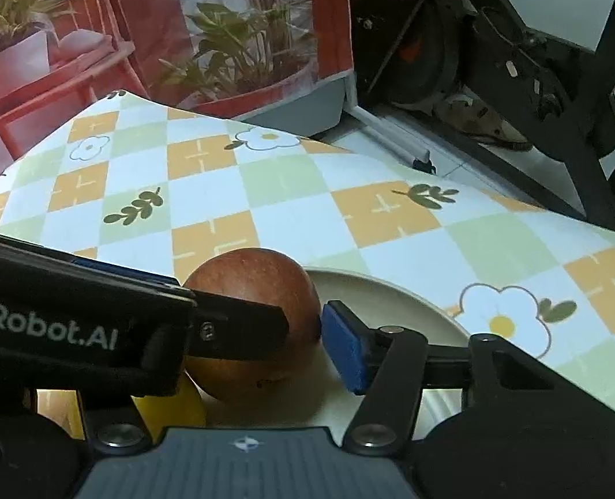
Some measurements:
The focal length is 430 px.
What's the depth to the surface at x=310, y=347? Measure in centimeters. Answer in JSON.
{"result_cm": 14.1}

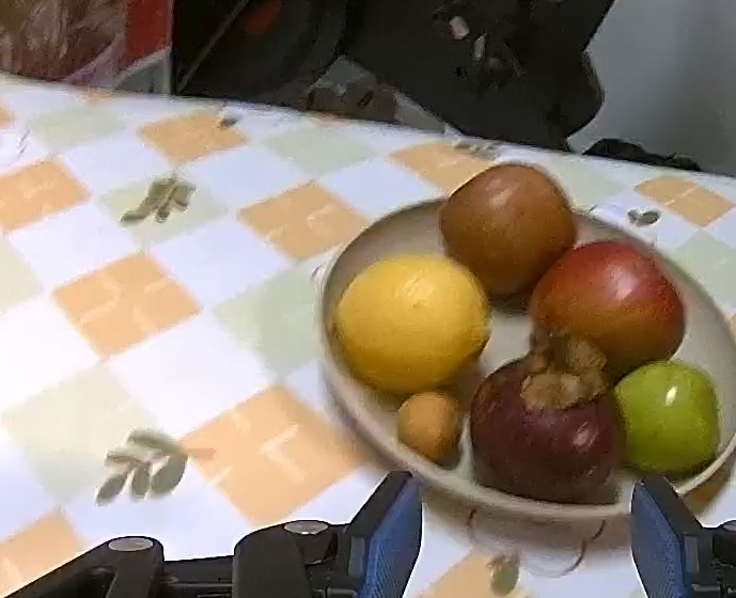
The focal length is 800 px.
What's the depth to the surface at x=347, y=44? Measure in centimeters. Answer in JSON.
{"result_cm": 119.5}

